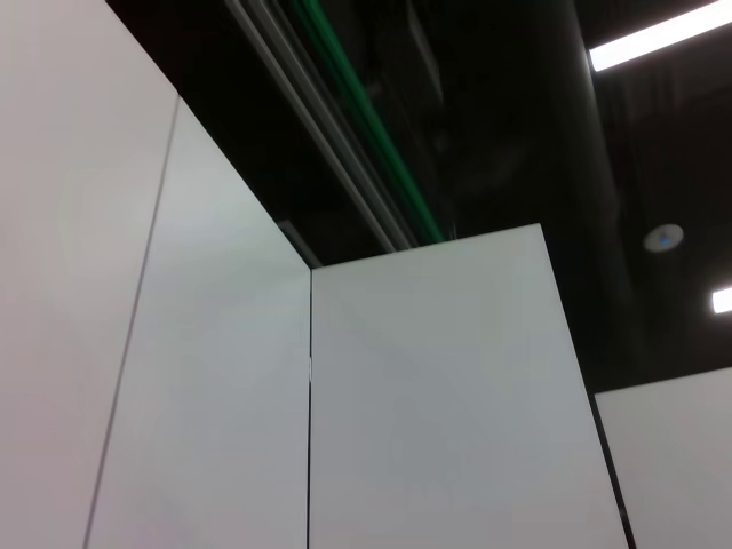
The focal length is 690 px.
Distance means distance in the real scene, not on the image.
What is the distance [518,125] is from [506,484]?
2.458 metres

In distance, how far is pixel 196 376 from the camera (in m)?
0.737

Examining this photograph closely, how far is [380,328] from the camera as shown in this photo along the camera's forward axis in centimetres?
108.2

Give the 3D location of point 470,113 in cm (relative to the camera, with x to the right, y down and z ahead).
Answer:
(48.6, -71.1, 302.6)

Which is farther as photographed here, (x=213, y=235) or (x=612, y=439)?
(x=612, y=439)

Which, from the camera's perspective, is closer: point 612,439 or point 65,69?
point 65,69

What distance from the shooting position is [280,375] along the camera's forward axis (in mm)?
946

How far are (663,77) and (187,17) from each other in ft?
6.633

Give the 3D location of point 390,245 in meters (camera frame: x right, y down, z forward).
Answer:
(0.149, -0.150, 3.216)

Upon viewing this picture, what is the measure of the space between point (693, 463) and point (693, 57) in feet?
7.362

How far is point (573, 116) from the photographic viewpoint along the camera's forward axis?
10.039 feet

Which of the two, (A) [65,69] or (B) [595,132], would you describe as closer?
(A) [65,69]

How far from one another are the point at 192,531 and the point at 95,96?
17.44 inches

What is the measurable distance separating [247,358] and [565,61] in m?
2.427

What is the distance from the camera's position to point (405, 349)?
1043 millimetres

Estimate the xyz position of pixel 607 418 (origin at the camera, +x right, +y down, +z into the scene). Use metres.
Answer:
(0.521, 0.294, 1.466)

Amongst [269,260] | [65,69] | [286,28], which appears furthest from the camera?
[286,28]

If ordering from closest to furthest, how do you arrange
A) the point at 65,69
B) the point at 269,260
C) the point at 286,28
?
the point at 65,69
the point at 269,260
the point at 286,28

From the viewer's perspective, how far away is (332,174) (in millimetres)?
2915

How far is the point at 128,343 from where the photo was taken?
2.108 feet

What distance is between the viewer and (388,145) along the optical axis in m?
2.970

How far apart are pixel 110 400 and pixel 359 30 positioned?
93.68 inches

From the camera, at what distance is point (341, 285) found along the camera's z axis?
3.839 ft
